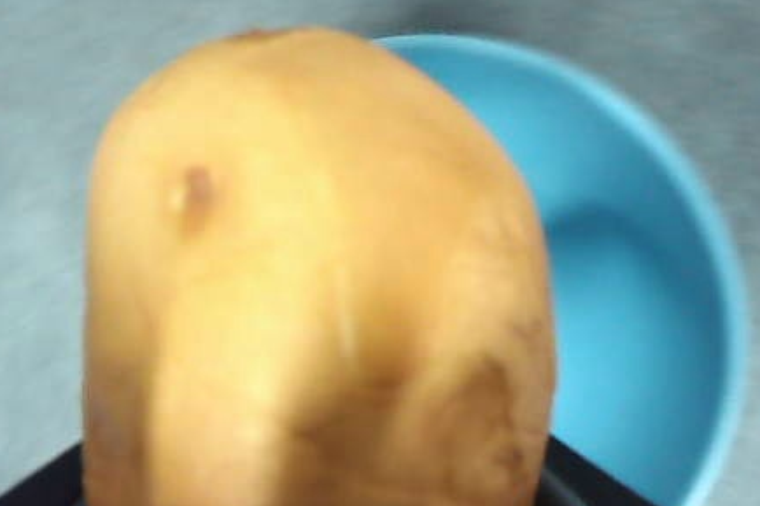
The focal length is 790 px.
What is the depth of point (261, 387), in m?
0.070
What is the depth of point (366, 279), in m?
0.072
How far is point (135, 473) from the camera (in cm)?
7.8
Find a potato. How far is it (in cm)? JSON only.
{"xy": [317, 361], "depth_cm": 7.0}
